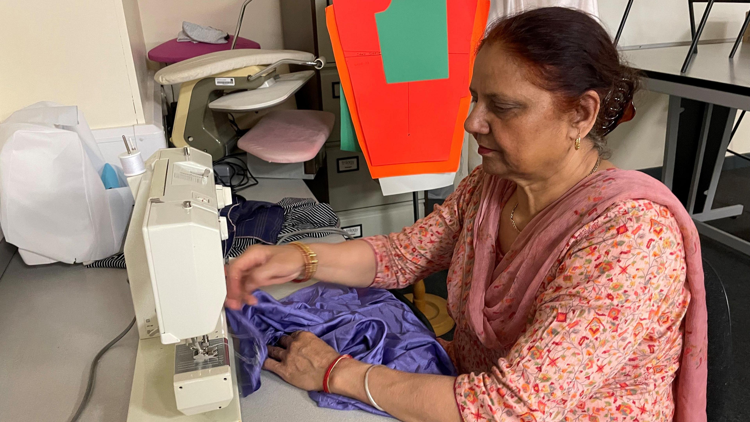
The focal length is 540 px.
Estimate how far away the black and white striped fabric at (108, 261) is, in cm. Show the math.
Endpoints: (85, 265), (126, 266)
True span ≈ 8.5 cm
Span in the image = √((126 − 85)² + (266 − 265)²) = 41 px
Distance from the camera = focal length × true span / span in the image = 540 × 8.5 / 41 = 112.0 cm
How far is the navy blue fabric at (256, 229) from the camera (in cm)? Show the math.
Endpoints: (219, 214), (284, 214)
True span ≈ 14.9 cm
Span in the image = 284 − 219 = 65 px
Distance from the camera = focal length × true span / span in the image = 540 × 14.9 / 65 = 123.8 cm
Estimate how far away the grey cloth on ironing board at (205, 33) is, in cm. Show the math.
Endpoints: (178, 33), (228, 37)
True span ≈ 19.5 cm
Span in the image = √((228 − 178)² + (37 − 33)²) = 50 px
Distance from the camera = focal length × true span / span in the image = 540 × 19.5 / 50 = 210.6 cm
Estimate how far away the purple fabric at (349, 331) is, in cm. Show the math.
Endpoints: (233, 334), (450, 359)
True span ≈ 36.2 cm
Span in the image = √((450 − 233)² + (359 − 334)²) = 218 px
Distance from the camera = focal length × true span / span in the image = 540 × 36.2 / 218 = 89.7 cm
